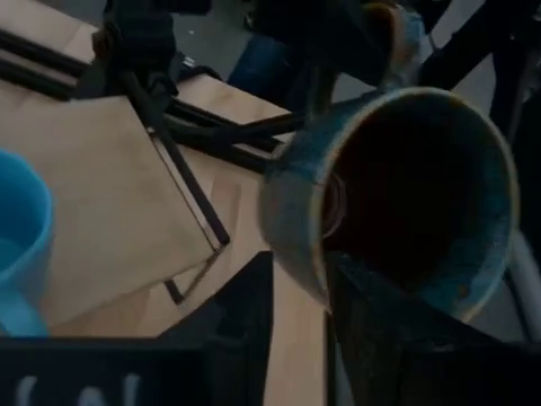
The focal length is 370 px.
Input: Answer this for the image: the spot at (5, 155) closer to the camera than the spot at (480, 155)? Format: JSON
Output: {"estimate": false}
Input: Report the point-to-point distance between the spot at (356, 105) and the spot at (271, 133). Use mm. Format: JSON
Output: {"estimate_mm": 403}
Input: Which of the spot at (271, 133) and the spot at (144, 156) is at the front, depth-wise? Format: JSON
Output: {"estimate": "spot at (144, 156)"}
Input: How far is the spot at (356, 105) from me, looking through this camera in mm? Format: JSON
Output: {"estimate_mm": 139}
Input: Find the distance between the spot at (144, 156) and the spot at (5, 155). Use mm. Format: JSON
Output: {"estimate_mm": 158}
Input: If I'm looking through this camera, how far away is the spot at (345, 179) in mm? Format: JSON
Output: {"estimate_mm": 217}
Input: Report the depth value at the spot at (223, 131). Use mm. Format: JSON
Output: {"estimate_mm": 559}
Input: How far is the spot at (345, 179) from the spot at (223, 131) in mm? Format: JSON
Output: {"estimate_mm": 373}
